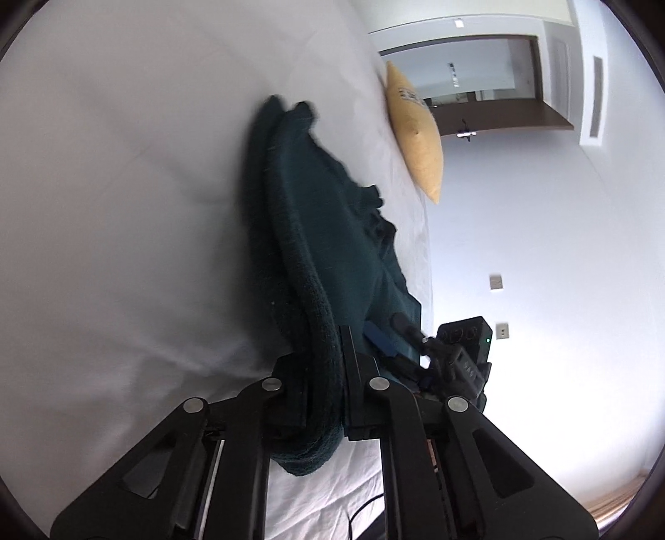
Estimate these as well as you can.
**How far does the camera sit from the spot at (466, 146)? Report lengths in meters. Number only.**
1.953

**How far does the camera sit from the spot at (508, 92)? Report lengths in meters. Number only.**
2.478

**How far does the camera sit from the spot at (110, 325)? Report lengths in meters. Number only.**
0.082

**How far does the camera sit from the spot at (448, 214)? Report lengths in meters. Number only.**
1.842

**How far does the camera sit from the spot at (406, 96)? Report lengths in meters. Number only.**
0.656

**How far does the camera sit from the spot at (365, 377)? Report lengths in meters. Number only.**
0.085

